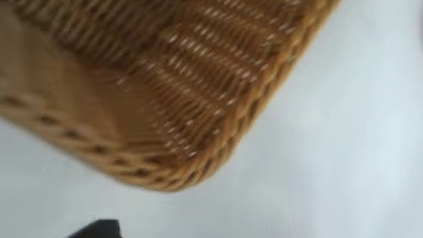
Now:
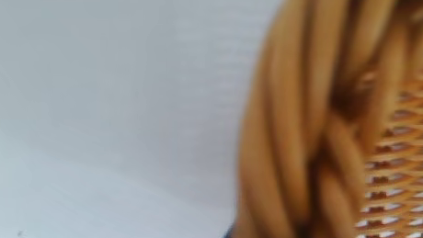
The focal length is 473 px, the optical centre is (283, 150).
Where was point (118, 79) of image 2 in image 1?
out of view
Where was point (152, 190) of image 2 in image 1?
out of view
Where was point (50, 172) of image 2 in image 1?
out of view
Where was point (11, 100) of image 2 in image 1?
out of view
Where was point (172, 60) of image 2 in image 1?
out of view
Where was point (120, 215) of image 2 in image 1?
out of view
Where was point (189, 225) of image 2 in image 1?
out of view
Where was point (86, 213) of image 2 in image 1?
out of view
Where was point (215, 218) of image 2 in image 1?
out of view
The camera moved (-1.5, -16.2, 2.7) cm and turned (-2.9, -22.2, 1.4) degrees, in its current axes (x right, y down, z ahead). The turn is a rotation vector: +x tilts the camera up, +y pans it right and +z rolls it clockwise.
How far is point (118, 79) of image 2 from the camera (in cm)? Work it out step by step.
Match in image 1: out of view, so can't triangulate
Depth ≈ 18.0 cm
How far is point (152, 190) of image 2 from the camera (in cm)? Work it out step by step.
Match in image 1: out of view, so can't triangulate
Depth ≈ 19.9 cm
